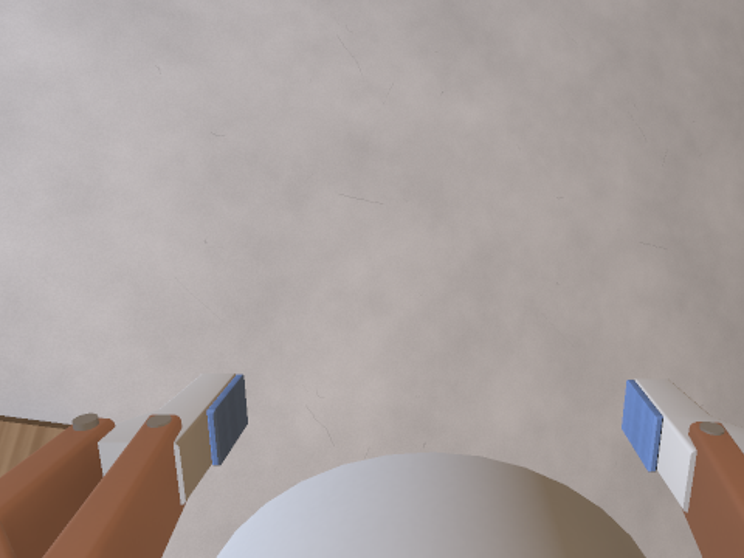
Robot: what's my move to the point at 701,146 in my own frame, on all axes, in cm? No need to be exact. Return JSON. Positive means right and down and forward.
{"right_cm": 18, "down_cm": -6, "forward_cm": 25}

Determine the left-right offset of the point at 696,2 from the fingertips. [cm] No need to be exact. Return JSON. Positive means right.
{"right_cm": 18}

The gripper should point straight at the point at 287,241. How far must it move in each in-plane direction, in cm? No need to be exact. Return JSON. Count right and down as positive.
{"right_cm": -7, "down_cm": -2}

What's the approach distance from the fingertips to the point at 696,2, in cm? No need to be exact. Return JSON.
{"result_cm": 30}

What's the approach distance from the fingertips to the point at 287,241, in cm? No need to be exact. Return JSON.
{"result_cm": 13}

